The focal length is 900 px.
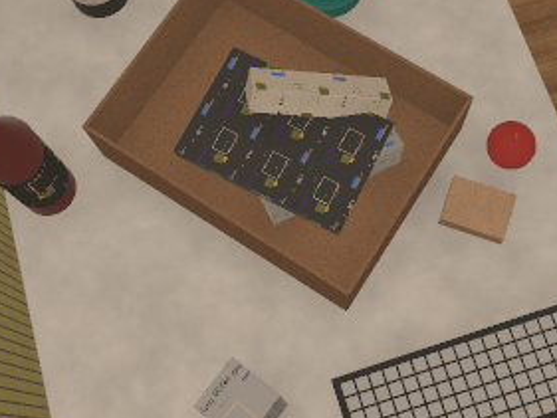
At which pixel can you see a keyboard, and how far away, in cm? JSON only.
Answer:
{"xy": [480, 387], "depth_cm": 113.2}

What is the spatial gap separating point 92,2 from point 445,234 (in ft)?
1.95

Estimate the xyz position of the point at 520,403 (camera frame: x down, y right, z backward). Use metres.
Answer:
(0.240, 0.300, -1.125)

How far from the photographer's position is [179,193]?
114.4 centimetres

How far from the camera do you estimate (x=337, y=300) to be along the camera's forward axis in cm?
114.1

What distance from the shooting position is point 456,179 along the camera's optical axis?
1192 mm

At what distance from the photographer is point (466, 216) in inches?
46.37

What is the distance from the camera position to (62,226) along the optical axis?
4.050ft

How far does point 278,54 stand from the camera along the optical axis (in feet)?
4.20

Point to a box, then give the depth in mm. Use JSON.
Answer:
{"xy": [240, 405], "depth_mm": 973}

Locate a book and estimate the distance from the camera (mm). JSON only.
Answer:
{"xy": [282, 149], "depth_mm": 1132}

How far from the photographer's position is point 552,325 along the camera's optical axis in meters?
1.15

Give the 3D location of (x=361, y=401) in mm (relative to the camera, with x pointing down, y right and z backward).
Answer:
(240, 104, -1139)

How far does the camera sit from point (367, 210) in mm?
1213
